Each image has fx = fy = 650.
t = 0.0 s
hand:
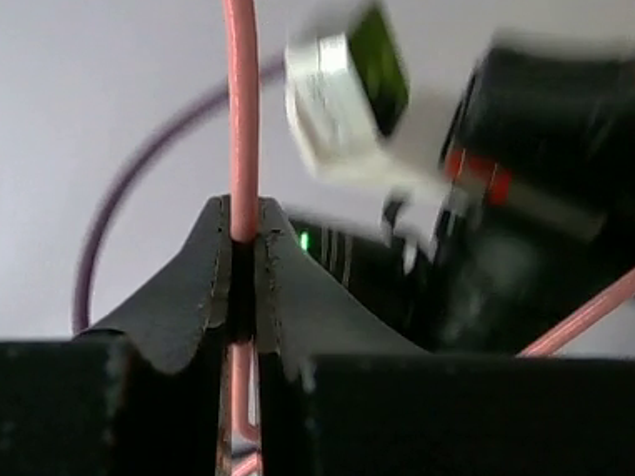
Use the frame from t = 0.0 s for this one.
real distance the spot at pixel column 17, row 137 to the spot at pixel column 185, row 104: 8 inches
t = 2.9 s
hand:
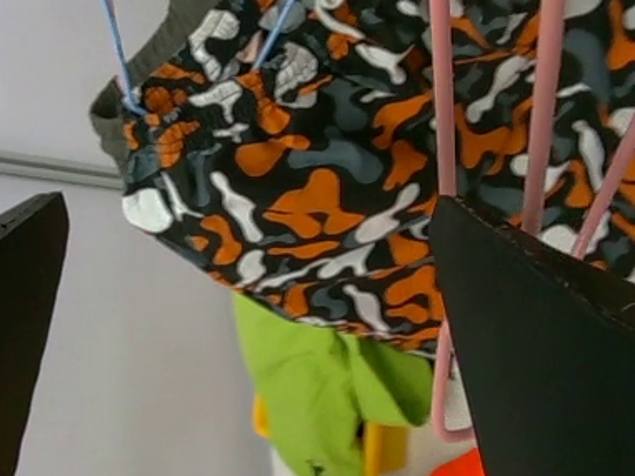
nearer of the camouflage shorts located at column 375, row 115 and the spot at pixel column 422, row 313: The camouflage shorts located at column 375, row 115
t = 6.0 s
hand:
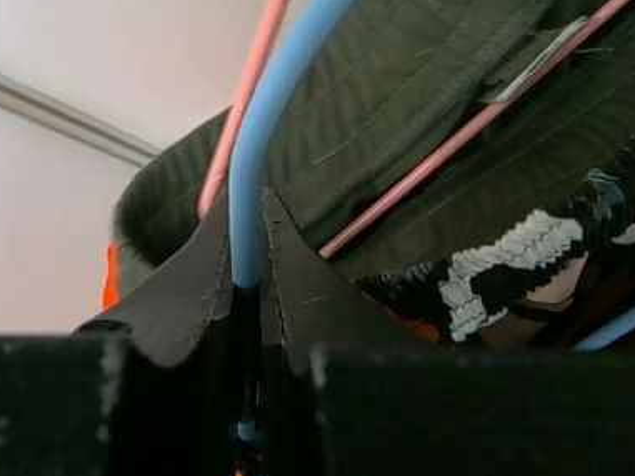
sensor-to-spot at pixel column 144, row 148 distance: 32 inches
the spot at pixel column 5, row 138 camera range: 30 inches
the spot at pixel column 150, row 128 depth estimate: 30 inches
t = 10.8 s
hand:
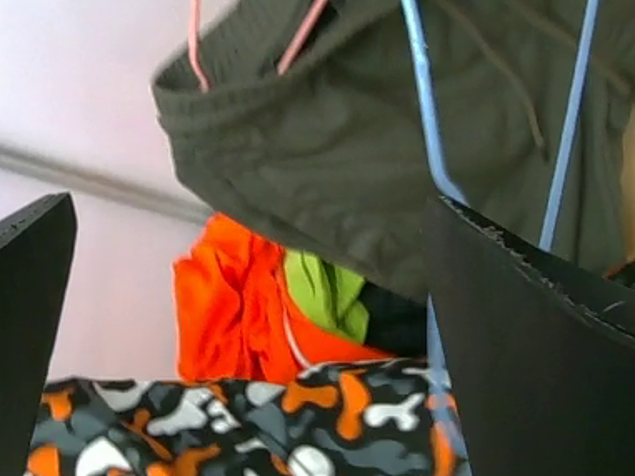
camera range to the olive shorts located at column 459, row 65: 18 inches
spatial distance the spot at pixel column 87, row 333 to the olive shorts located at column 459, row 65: 27 inches
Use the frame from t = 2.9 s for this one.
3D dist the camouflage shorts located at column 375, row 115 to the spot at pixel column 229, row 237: 4 inches
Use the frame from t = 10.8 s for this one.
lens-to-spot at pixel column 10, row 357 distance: 4 inches
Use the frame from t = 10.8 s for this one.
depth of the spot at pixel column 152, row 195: 40 inches
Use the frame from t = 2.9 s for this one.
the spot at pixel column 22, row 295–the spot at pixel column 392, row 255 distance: 13 inches
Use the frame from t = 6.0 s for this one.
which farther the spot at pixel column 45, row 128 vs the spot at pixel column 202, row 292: The spot at pixel column 45, row 128
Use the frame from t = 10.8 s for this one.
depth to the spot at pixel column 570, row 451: 4 inches
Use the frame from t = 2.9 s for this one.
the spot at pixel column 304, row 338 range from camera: 29 inches
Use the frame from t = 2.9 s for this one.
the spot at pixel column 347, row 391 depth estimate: 28 inches
